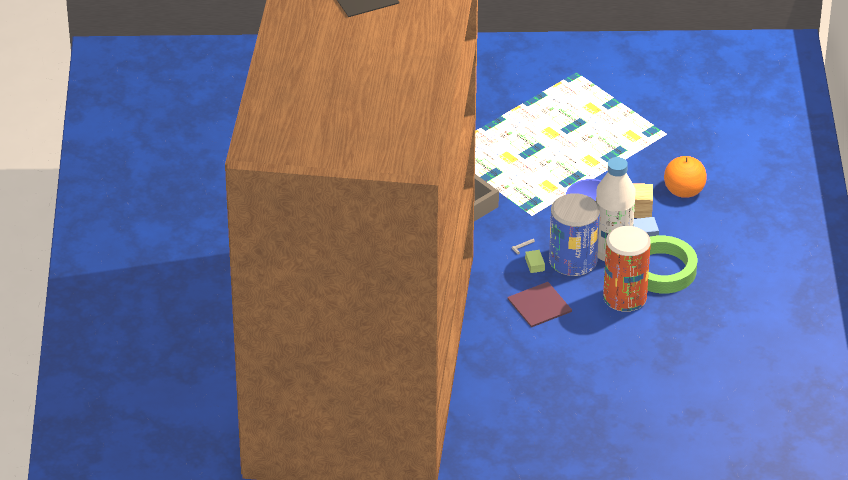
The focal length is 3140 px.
What's the distance from my viewpoint to the surface at <813, 222>? No need to be exact. Tell me briefly.
Answer: Somewhere near 4.9 meters.
Camera-to-block at <535, 261> range? No need to be exact. Tell me briefly.
Answer: The camera is 4.8 meters from the block at <535, 261>.
Between the bottle at <614, 201> and the tile at <539, 304>, how far is it? No need to be exact. Tell me briefly.
Answer: approx 0.2 meters
Let me know the depth of the tile at <539, 304>. No need to be exact. Tell me briefly.
Answer: 4.7 meters from the camera.
How far is the block at <535, 261> to the surface at <322, 20>? No need to be exact. Tell me briefly.
Answer: About 0.7 meters, straight-line.
What distance is the surface at <590, 250> from the camera at? No need to be exact. Tell me briefly.
Answer: Roughly 4.8 meters.
need distance the surface at <813, 222> to the surface at <556, 150>
No need to be exact. Tell me briefly.
Answer: I get 0.4 meters.
